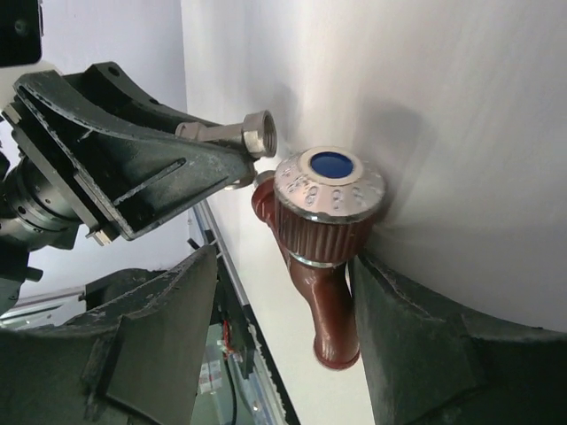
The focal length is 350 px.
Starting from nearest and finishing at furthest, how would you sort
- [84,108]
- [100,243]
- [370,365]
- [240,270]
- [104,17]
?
[370,365] < [84,108] < [100,243] < [240,270] < [104,17]

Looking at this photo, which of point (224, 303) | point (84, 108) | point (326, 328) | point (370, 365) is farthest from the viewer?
point (224, 303)

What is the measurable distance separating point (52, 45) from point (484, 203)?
0.58m

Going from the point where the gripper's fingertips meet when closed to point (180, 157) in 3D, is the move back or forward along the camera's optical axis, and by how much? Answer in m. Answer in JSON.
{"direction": "forward", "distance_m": 0.040}

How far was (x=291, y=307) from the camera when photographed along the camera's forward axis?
0.800ft

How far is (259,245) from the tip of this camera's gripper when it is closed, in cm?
14.5

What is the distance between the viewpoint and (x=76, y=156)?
0.18 m

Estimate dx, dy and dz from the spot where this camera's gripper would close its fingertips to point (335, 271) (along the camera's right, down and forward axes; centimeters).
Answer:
(2.1, 0.6, -1.6)

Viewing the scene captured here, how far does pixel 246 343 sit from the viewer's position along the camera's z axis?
0.35 metres

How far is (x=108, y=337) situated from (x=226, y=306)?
0.36m

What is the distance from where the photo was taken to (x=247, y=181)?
0.20 meters

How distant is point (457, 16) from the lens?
0.09 m

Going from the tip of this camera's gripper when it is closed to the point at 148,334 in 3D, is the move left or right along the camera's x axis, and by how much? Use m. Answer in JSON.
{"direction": "left", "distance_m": 0.027}

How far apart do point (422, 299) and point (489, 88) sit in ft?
0.18

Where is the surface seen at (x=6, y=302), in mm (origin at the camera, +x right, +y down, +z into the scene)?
(-215, 69, 264)

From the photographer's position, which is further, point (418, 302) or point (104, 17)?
point (104, 17)

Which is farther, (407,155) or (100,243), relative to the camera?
(100,243)

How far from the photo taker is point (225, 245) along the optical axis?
0.44m

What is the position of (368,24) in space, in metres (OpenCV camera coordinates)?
(0.029, -0.068, 0.124)

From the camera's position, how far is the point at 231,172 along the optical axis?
189 mm

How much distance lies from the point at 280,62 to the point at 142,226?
0.410 ft

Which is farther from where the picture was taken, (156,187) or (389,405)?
(156,187)

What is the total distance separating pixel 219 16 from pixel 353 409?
1.023ft

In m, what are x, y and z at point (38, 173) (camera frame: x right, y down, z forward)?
(-0.154, -0.024, 0.213)

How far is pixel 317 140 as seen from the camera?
171 mm

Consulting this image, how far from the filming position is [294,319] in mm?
242

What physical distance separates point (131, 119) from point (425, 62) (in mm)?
183
